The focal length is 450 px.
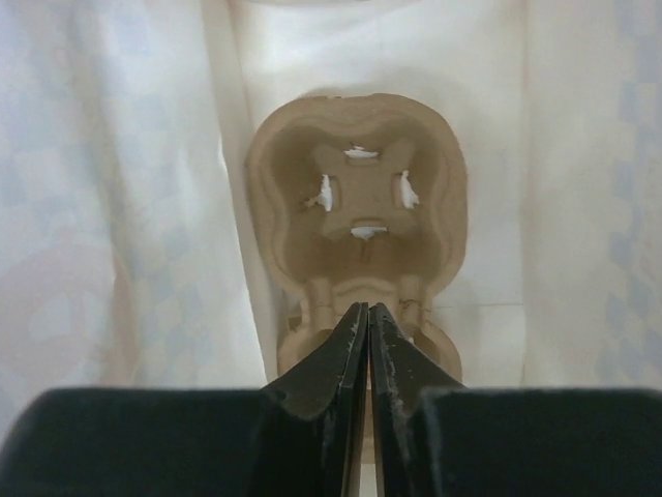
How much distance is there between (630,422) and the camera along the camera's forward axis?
3.0cm

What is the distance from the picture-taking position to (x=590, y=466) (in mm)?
28

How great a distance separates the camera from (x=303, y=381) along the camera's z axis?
83 millimetres

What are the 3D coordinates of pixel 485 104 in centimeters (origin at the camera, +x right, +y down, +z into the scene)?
(11.2, -10.4, 31.4)

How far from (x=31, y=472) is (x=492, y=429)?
0.032 meters

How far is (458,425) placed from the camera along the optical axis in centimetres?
3.1

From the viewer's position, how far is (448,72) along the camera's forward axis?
0.312 m

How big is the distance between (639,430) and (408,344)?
76 millimetres

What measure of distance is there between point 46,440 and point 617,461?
0.040 meters

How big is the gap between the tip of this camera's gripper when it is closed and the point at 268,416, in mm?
117

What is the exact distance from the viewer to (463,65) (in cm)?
31.0

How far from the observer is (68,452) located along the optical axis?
0.106ft

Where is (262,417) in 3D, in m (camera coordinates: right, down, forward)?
(-0.005, 0.012, 0.033)

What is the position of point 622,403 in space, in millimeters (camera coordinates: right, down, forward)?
(22, 11, 31)

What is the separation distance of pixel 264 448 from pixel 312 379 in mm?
55

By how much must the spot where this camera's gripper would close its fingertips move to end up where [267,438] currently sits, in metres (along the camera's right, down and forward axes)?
(-0.017, -0.007, -0.117)

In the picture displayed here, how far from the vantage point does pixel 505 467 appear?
0.029 meters

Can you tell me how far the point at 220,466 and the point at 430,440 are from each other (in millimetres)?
14

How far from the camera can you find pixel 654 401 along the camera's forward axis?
0.102 feet
